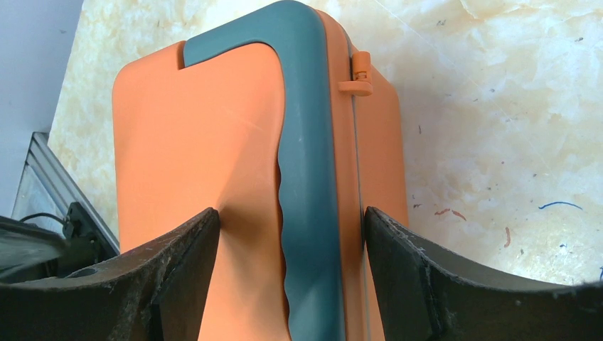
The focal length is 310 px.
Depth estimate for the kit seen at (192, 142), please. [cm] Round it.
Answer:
15
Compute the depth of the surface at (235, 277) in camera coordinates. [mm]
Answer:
140
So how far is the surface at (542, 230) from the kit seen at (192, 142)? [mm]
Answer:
233
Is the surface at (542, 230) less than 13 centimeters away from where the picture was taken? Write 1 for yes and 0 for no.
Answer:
0
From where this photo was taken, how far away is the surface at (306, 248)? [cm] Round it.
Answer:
12
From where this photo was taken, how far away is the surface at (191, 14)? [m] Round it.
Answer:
0.38
